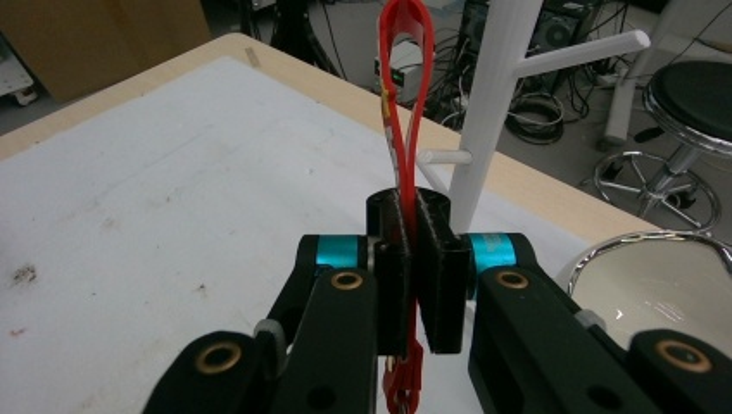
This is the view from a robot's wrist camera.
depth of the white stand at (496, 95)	6.9 in.
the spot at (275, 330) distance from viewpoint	2.6 in.
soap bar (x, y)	Not visible.
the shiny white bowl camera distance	8.9 in.
